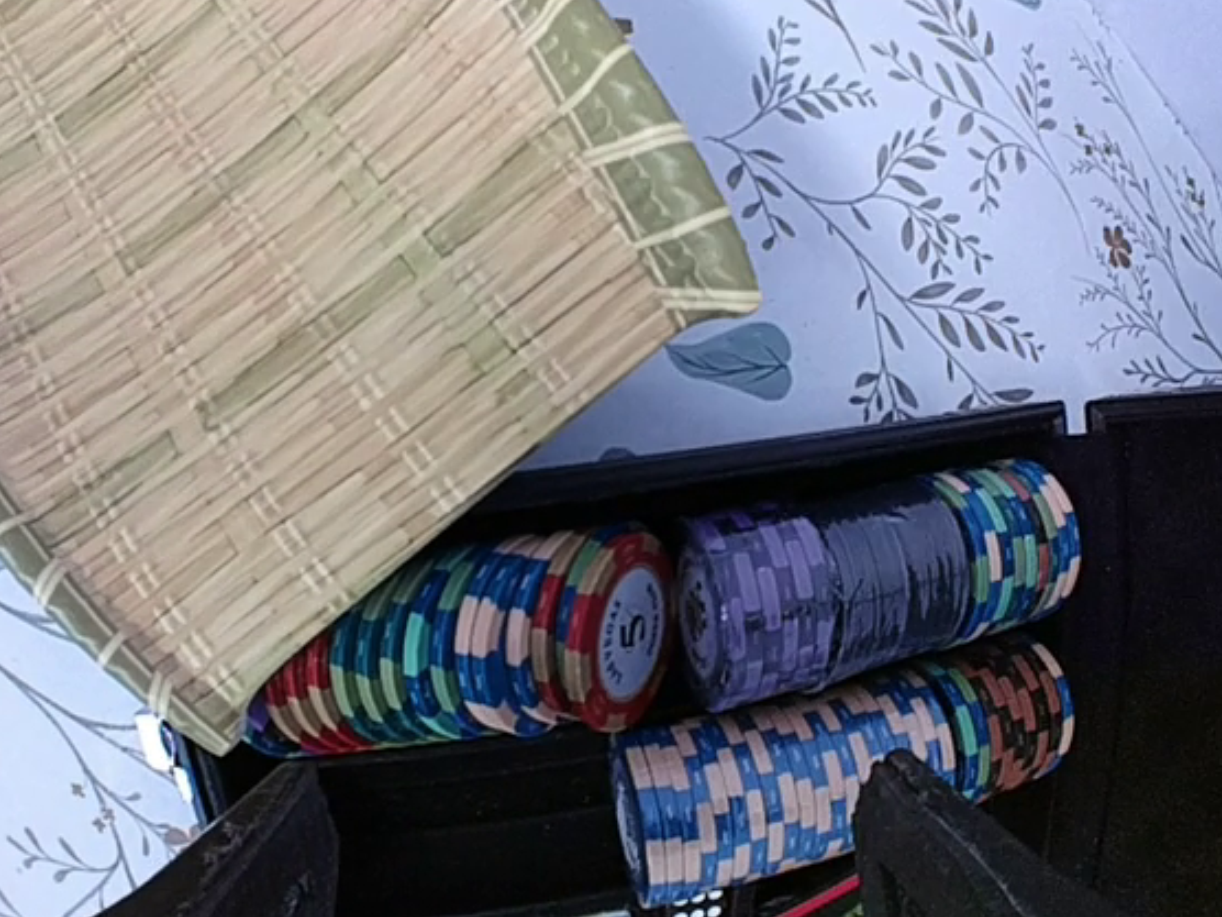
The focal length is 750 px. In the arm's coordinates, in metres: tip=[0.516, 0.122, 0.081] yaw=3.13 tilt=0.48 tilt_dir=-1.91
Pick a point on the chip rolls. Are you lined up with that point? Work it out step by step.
Chip rolls: at (473, 645)
Where the gripper would land: (562, 713)
Gap right in the picture ≈ -0.015 m
Gap up in the picture ≈ 0.014 m
Picture right, in the arm's axes = (cos(yaw), sin(yaw)) = (cos(3.13), sin(3.13)) = (-1.000, 0.012)
Picture up, in the arm's axes = (-sin(yaw), cos(yaw)) = (-0.012, -1.000)
Move = gap right × picture right + gap up × picture up = -0.015 × (-1.000, 0.012) + 0.014 × (-0.012, -1.000) = (0.015, -0.014) m
Goal = tip + move = (0.516, 0.122) + (0.015, -0.014) = (0.531, 0.108) m
Length of the move = √(0.015² + (-0.014)²) = 0.021 m
Lined up (within 0.02 m)? 0.021 ≥ 0.02, so no
